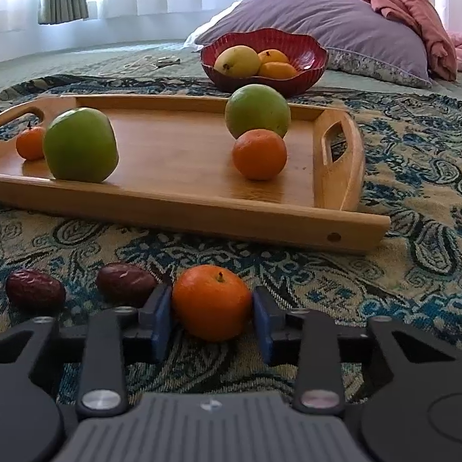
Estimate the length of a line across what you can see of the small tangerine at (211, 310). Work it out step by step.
True size ≈ 2.9 cm
Endpoints: (210, 342), (213, 265)
Size in the image = √((213 - 210)² + (342 - 265)²) = 77 px
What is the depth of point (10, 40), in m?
1.417
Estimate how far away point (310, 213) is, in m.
0.200
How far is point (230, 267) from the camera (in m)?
0.197
